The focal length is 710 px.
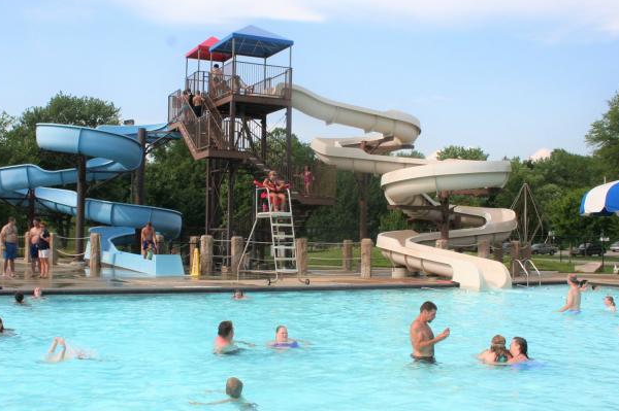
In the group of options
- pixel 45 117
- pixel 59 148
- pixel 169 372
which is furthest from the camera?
pixel 45 117

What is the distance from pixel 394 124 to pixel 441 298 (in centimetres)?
1158

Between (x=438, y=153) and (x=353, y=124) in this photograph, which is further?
(x=438, y=153)

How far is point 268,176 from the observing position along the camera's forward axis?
844 inches

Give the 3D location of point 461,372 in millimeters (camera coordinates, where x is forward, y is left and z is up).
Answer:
(9450, -2009, -2211)

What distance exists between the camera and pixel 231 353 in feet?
33.2

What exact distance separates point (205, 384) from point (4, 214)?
33117 mm

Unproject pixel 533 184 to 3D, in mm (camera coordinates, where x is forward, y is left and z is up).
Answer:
(64810, -20121, 1843)

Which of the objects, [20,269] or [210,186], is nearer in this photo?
[20,269]

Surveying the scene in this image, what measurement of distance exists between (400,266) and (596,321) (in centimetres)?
915

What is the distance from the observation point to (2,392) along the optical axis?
788cm

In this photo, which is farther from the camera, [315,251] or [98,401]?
[315,251]

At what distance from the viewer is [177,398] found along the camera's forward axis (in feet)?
26.1

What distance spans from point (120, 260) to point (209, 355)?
12402 mm

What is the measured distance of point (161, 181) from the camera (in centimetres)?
4619

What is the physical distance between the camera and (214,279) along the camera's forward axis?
63.2 ft

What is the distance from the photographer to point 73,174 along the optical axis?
26619 mm

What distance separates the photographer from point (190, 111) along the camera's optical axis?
2488cm

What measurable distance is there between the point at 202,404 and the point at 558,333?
25.8 ft

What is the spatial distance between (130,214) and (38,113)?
92.0 feet

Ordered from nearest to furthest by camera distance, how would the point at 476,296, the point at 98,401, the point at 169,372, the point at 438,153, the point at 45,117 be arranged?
1. the point at 98,401
2. the point at 169,372
3. the point at 476,296
4. the point at 45,117
5. the point at 438,153

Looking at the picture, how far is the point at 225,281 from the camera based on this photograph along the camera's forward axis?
18.5 m

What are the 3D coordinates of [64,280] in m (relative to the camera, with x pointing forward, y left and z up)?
(17.31, 6.10, -1.88)
